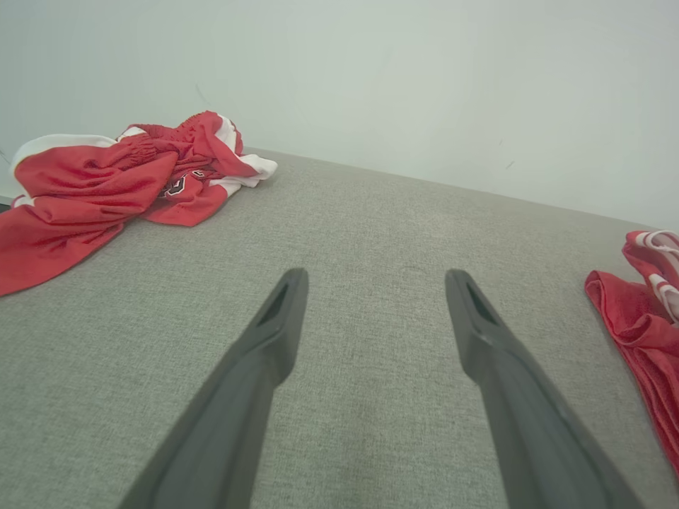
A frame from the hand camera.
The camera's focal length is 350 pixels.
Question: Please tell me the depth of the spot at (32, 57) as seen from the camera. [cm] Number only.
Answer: 64.5

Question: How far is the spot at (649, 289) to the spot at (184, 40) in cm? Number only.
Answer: 73.1

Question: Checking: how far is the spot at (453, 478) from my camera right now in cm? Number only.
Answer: 16.0

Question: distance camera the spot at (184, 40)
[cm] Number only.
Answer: 60.0

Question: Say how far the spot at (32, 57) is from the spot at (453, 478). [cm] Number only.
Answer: 92.2

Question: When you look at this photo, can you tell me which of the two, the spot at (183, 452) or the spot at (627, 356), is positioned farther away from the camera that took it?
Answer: spot at (627, 356)

